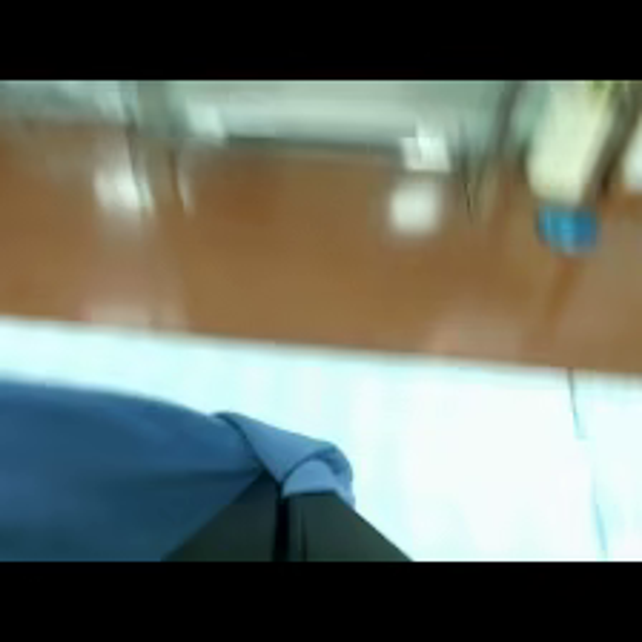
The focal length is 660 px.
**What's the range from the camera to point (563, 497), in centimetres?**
72 cm

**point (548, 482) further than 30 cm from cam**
yep

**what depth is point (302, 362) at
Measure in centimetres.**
86 cm

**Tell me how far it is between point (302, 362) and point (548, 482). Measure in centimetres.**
33 cm

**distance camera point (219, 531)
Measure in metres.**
0.15 m

